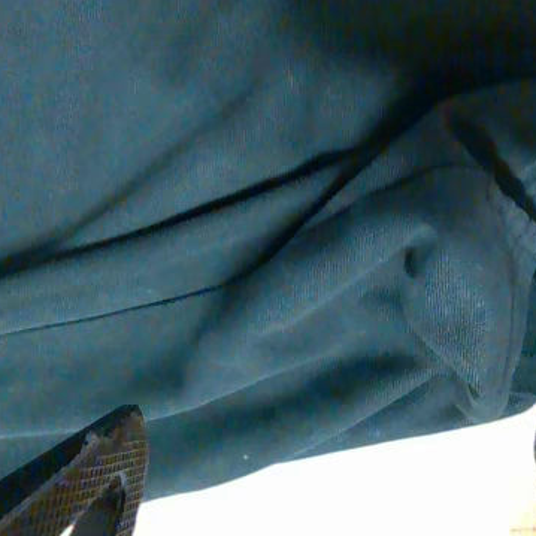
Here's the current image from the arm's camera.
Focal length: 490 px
Operator: Where do I need to move, side to side and up and down, to be pointing at the fabric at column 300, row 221?
Robot: Translate 13 millimeters left and 16 millimeters up.
Operator: Could you estimate how far the fabric is from the camera?
Robot: It's roughly 166 millimeters from the lens.
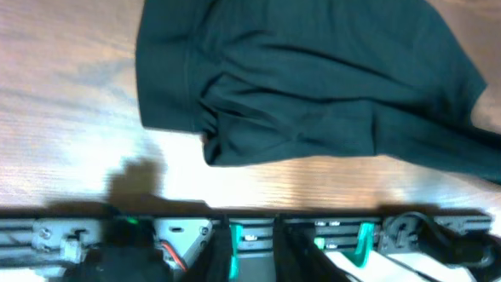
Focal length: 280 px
Operator: Could you estimate how far the black fabric at column 299, row 65 is from the camera?
Robot: It's roughly 398 millimeters from the lens.
